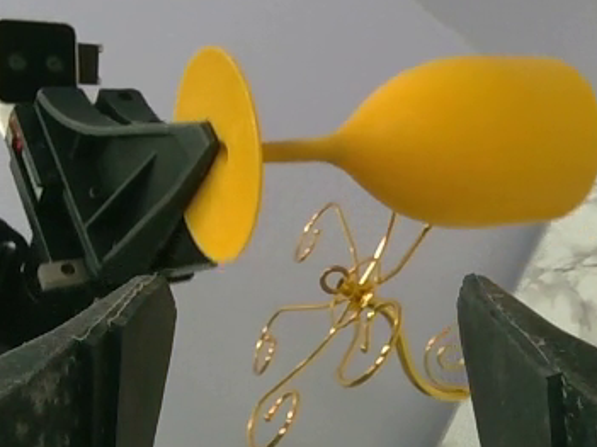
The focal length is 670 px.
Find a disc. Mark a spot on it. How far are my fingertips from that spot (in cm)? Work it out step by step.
Where the fingertips would meet: pixel (312, 294), depth ≈ 14.9 cm
Disc: pixel (215, 90), depth ≈ 23.2 cm
Ahead = object depth - fingertip depth = 23.2 - 14.9 = 8.3 cm
Right of the fingertips ≈ -3.7 cm
Down from the fingertips ≈ -6.0 cm
Distance = √(ahead² + right² + down²) = √(8.3² + (-3.7)² + (-6.0)²) = 10.9 cm
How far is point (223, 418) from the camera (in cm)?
75.2
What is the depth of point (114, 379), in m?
0.110
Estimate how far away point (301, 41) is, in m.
0.805
